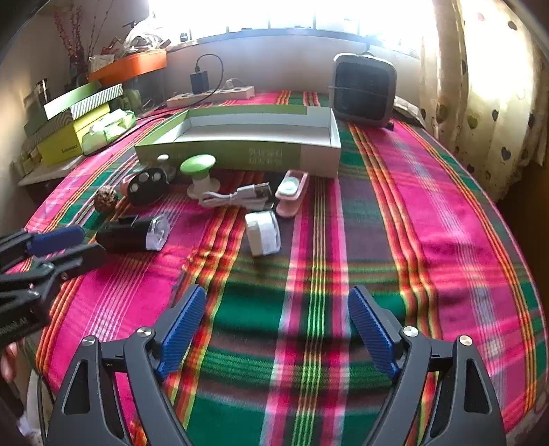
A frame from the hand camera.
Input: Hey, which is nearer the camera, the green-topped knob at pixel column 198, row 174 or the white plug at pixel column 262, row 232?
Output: the white plug
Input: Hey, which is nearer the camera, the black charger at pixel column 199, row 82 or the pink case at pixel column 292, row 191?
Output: the pink case
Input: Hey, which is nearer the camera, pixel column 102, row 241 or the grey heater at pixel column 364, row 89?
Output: pixel column 102, row 241
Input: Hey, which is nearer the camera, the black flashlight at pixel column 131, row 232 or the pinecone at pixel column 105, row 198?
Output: the black flashlight
